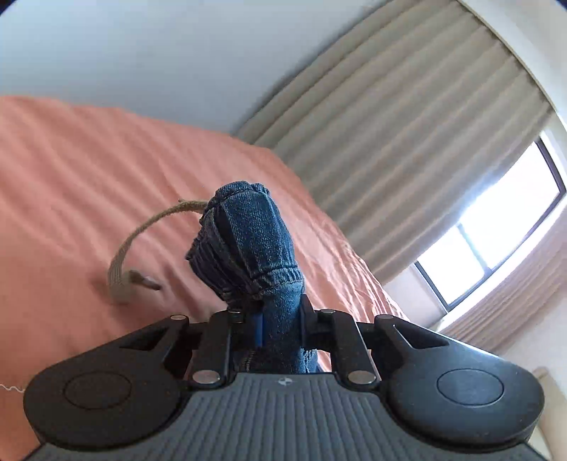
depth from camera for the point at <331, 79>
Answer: I'd say 4.8 feet.
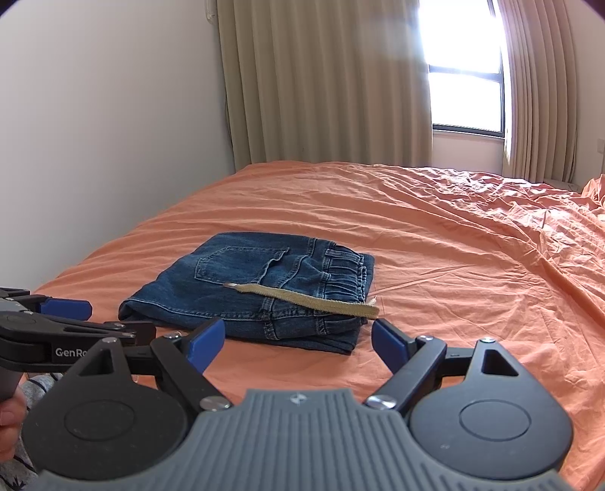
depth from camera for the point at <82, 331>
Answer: I'd say 0.4 feet.
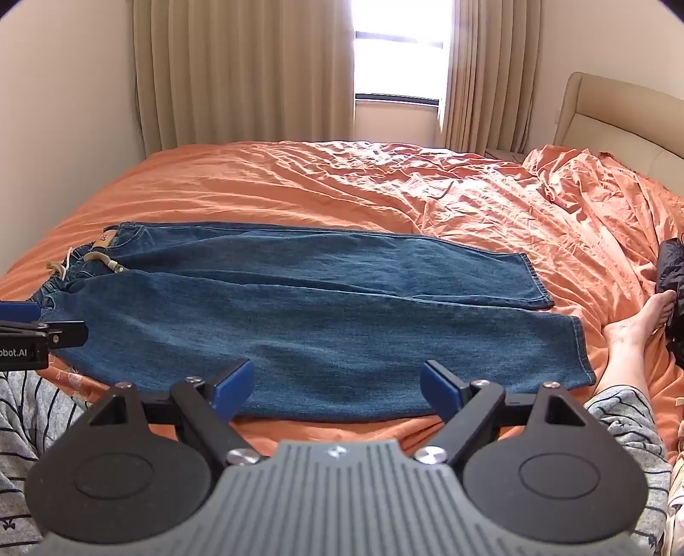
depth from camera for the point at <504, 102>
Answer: I'd say 5.3 feet.
